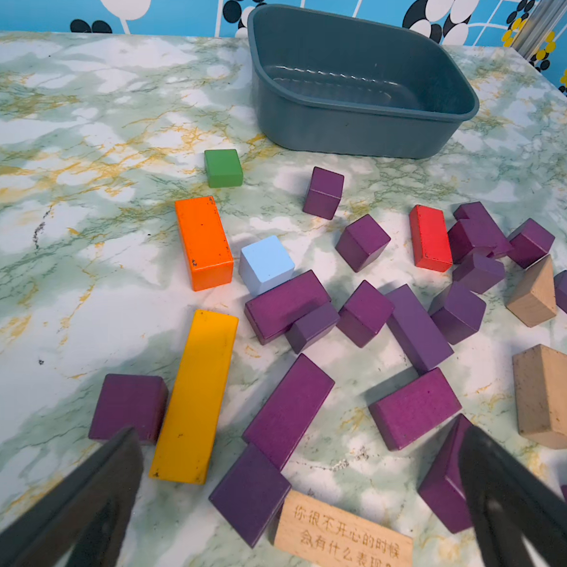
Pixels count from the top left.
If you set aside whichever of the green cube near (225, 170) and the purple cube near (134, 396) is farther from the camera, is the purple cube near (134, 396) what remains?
yes
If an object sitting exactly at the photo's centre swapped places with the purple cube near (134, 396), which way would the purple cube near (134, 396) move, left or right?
right
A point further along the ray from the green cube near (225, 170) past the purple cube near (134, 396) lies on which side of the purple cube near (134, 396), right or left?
left
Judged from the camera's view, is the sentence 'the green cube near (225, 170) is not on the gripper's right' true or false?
true
